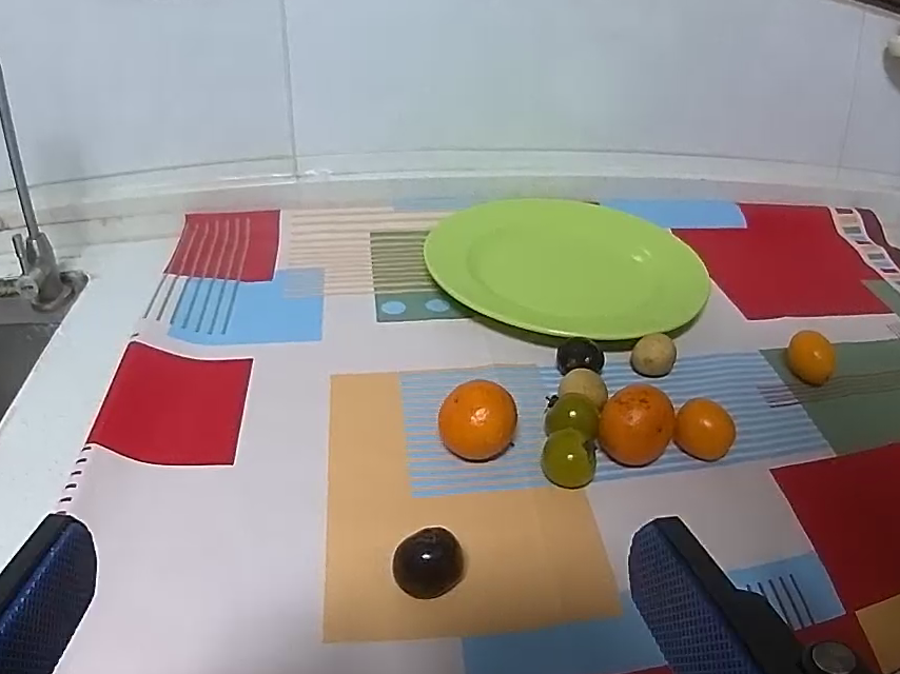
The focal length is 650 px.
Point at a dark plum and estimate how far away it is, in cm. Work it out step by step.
Location: (429, 562)
Opposite edges: (392, 563), (464, 563)
Apparent size = 464 - 392 = 72 px
True size: about 3.0 cm
Distance = focal length * true size / apparent size = 650 * 3.0 / 72 = 27.1 cm
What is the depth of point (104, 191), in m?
0.563
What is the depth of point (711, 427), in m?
0.301
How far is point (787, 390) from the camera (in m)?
0.355
